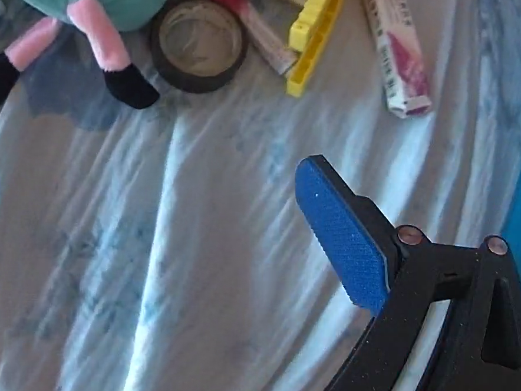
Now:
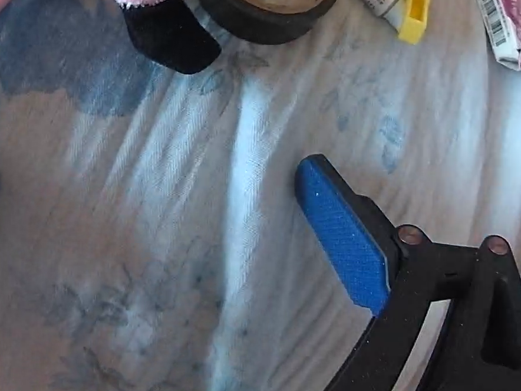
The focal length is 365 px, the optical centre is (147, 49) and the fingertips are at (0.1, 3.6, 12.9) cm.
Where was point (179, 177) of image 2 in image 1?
[131, 170]
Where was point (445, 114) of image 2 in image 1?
[330, 146]
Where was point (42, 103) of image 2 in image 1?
[54, 121]
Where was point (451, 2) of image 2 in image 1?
[351, 64]
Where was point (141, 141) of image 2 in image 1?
[111, 147]
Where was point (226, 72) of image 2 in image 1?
[165, 109]
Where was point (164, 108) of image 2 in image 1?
[127, 128]
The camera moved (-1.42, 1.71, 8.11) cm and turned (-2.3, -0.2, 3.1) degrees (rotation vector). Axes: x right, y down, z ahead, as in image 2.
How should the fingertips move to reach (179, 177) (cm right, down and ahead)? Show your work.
Match in image 1: (131, 170)
Lens distortion: small
Without the rotation = (131, 170) rotated by (2.3, 0.2, -3.1) degrees = (139, 155)
Shift in x = 139 - 179 = -40 px
Pixels from centre = 139 - 147 = -8 px
Depth = (focal length × move right - pixels from centre × move ahead) / shift = (365 × (-1.42) - (-8) × 8.11) / (-40) = (-518.3 - (-64.88)) / (-40) = -453.42 / (-40) = 11.3 cm
Right of the camera ≈ 1.0 cm
Down from the camera ≈ 4.2 cm
Offset = (right, down, depth) - fingertips = (1.0, 4.2, 11.3) - (0.1, 3.6, 12.9) = (0.9, 0.6, -1.6) cm
Is that point where the fingertips would close? yes
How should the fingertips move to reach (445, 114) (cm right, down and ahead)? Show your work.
Match in image 1: (330, 146)
Lens distortion: too large to triangulate
Depth ≈ 11.2 cm
Right of the camera ≈ 12.4 cm
Down from the camera ≈ 2.7 cm
Offset = (right, down, depth) - fingertips = (12.4, 2.7, 11.2) - (0.1, 3.6, 12.9) = (12.3, -0.9, -1.7) cm
Is that point where the fingertips would close? no
